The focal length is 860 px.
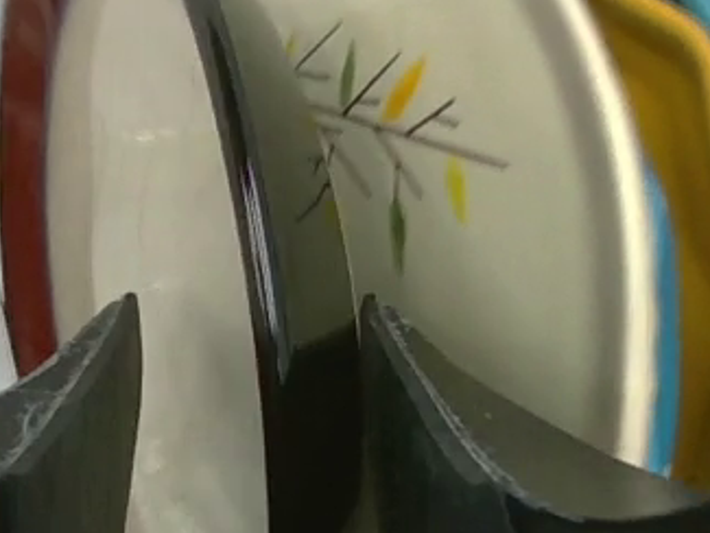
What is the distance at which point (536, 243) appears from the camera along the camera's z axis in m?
0.142

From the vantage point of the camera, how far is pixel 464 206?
157 mm

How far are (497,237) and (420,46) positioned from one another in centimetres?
4.2

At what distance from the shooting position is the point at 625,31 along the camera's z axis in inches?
7.37

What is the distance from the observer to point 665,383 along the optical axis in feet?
0.538

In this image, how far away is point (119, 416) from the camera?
124mm

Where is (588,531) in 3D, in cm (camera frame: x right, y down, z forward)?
(1.3, 1.5, 5.1)

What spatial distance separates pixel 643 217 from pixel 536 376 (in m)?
0.030

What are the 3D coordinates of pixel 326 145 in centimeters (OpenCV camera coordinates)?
(-0.6, -2.7, 18.9)

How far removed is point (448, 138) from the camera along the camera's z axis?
0.160 metres

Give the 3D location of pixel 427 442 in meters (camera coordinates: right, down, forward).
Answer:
(0.008, 0.019, 0.095)

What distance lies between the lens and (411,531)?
0.106 m

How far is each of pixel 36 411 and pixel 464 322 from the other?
0.084m

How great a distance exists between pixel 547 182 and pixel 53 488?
3.54 inches

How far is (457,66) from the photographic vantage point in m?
0.158

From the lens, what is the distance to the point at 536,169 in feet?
0.467

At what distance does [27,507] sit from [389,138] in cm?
11.4

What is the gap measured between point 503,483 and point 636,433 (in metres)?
0.062
